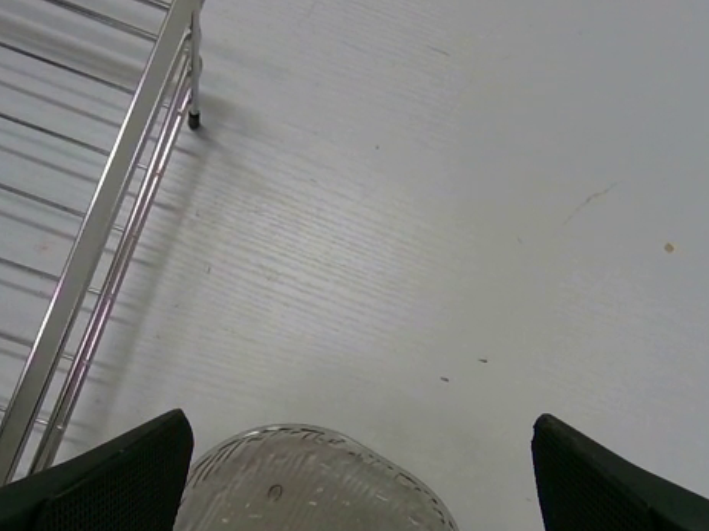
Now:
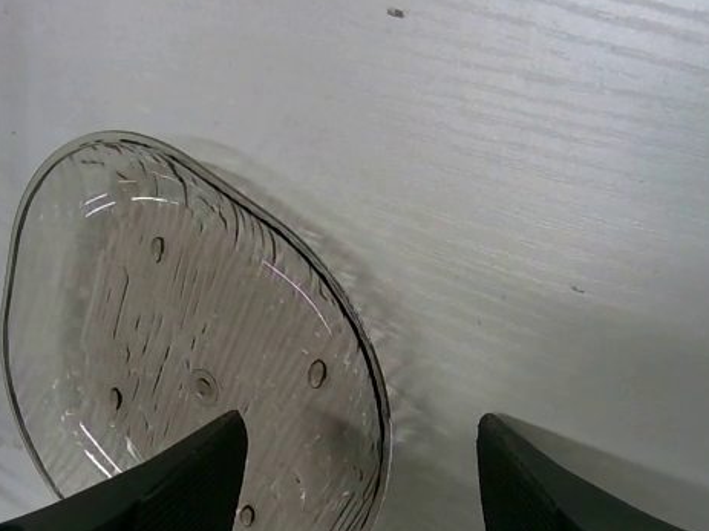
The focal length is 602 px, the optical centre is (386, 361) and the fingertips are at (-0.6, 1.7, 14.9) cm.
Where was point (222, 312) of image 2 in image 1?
[322, 529]
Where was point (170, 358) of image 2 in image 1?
out of view
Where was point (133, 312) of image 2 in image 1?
out of view
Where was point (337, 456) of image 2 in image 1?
out of view
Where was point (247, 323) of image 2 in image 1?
out of view
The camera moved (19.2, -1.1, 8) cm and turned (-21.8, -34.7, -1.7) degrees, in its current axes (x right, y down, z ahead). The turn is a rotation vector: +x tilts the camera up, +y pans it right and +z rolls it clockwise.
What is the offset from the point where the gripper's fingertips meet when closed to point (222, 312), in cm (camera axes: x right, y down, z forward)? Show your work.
Match in image 1: (322, 529)
Lens distortion: small
Corrected for the turn = (322, 529) rotated by (21.8, 34.7, 1.7) degrees = (713, 298)
Disparity in x = 713 − 222 = 491 px
Pixels from centre = 713 − 386 = 327 px
Depth = (focal length × move right − pixels from centre × move ahead) / disparity = (602 × 19.2 − 327 × 8) / 491 = (11558.4 − 2616) / 491 = 8942.4 / 491 = 18.2 cm
Right of the camera = (x − centre x) × depth / focal length = (222 − 386) × 18.2 / 602 = -5.0 cm
Down from the camera = (y − centre y) × depth / focal length = (312 − 361) × 18.2 / 602 = -1.5 cm
From the fingertips = (right, down, depth) − fingertips = (-5.0, -1.5, 18.2) − (-0.6, 1.7, 14.9) = (-4.4, -3.2, 3.3) cm
Would the fingertips close on that exact spot? no
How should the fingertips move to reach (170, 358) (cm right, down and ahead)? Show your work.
Match in image 1: out of view, so can't triangulate
Depth ≈ 19.9 cm
Right of the camera = (x − centre x) × depth / focal length = (170 − 386) × 19.9 / 602 = -7.1 cm
Down from the camera = (y − centre y) × depth / focal length = (358 − 361) × 19.9 / 602 = -0.1 cm
From the fingertips = (right, down, depth) − fingertips = (-7.1, -0.1, 19.9) − (-0.6, 1.7, 14.9) = (-6.5, -1.8, 5.0) cm
Would the fingertips close on that exact spot? no
